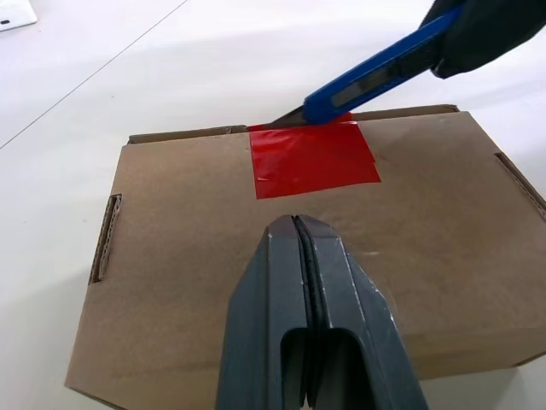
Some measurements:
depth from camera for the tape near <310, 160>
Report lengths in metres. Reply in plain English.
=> Seen from the camera, the tape near <310, 160> lies at a depth of 0.129 m.
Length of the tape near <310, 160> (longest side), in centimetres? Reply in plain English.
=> The span of the tape near <310, 160> along its longest direction is 4.6 cm.
